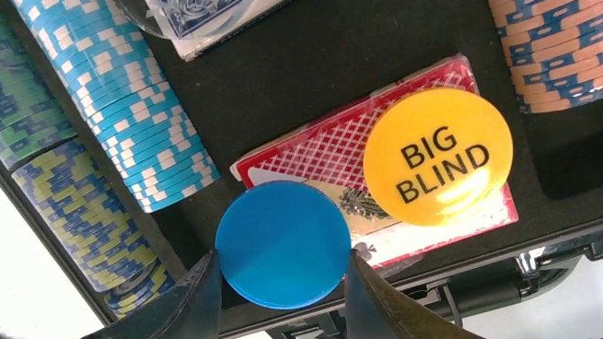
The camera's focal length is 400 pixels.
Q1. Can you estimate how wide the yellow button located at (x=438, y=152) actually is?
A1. To fit around the yellow button located at (x=438, y=152), the fingers should spread 4.9cm.

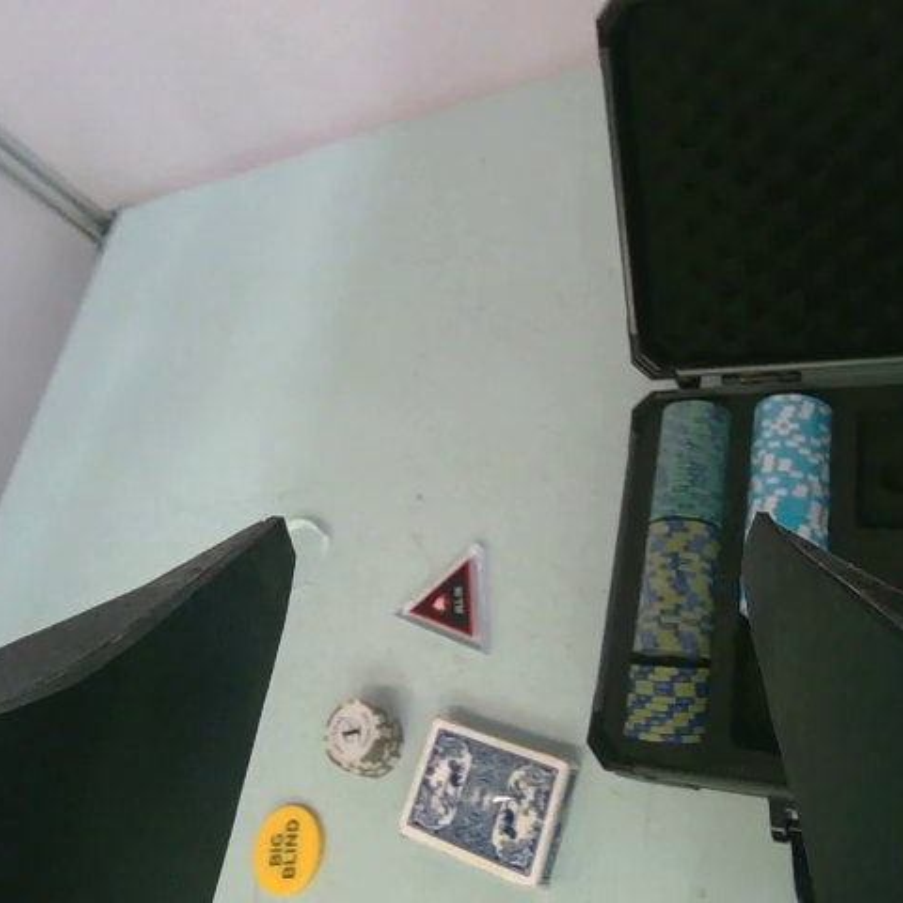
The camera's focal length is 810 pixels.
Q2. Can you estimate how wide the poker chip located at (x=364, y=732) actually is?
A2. To fit around the poker chip located at (x=364, y=732), the fingers should spread 4.6cm.

